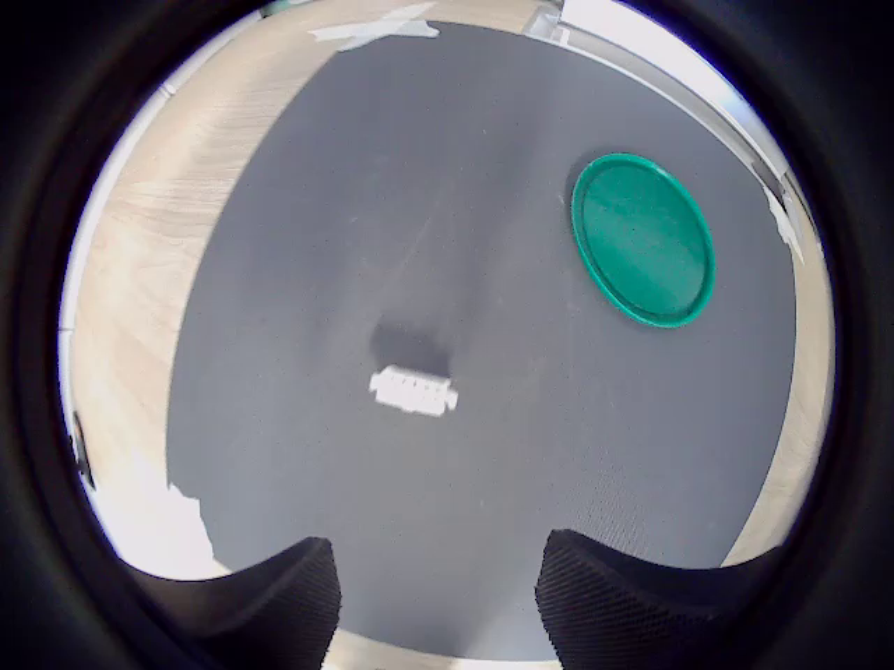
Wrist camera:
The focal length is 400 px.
Question: I'd like the real length of the white terminal near <411, 391>, please. [mm] Roughly is fine. Say it as you would aloud.
Answer: Thirty millimetres

Question: How wide is the white terminal near <411, 391>, for grasping purposes in mm? Roughly is fine. Say it as you would aloud.
Answer: Fourteen millimetres

Question: Taking depth into account, what's the distance between the white terminal near <411, 391> and the green lid near <640, 229> in mm? Roughly is fine. Say it as you would aloud.
Answer: One hundred twenty-four millimetres

Question: Between the white terminal near <411, 391> and the green lid near <640, 229>, what's closest to the camera?
Answer: The white terminal

